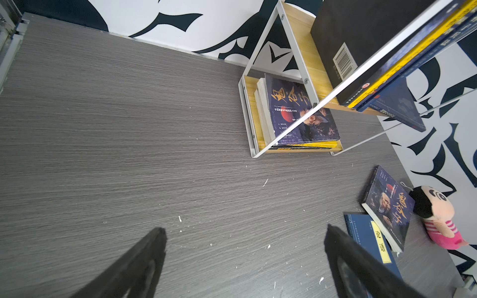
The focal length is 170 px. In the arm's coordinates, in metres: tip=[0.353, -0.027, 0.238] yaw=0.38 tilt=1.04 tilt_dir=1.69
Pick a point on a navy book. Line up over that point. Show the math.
Navy book: at (289, 100)
Spot straight below the gripper: (189, 242)
Offset right in the picture ≈ 0.170 m
Offset up in the picture ≈ 0.267 m
Picture right, in the arm's axes = (cos(yaw), sin(yaw)) = (cos(0.38), sin(0.38)) = (0.929, 0.371)
Picture up, in the arm's axes = (-sin(yaw), cos(yaw)) = (-0.371, 0.929)
Move = offset right × picture right + offset up × picture up = 0.170 × (0.929, 0.371) + 0.267 × (-0.371, 0.929) = (0.059, 0.311) m
Target = tip + move = (0.353, -0.027) + (0.059, 0.311) = (0.412, 0.284) m
Length of the move = √(0.059² + 0.311²) = 0.317 m
Already lined up (within 0.02 m)? 0.317 ≥ 0.02, so no
